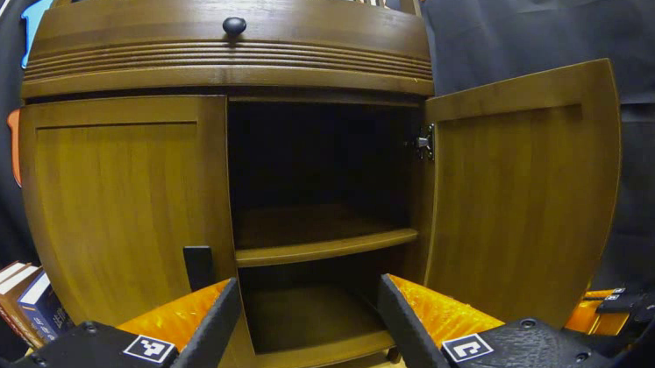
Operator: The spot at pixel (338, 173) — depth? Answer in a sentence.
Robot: From where the picture was taken, the spot at pixel (338, 173) is about 0.642 m away.
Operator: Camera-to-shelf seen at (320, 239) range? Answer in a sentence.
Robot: From the look of it, the shelf seen at (320, 239) is 0.365 m from the camera.
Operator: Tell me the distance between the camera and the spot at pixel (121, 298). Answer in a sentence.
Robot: Relative to the camera, the spot at pixel (121, 298) sits at a depth of 0.258 m.
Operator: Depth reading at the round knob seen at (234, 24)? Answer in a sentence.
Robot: The round knob seen at (234, 24) lies at roughly 0.239 m from the camera.
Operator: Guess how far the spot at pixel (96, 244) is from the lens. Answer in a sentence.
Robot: Relative to the camera, the spot at pixel (96, 244) sits at a depth of 0.235 m.
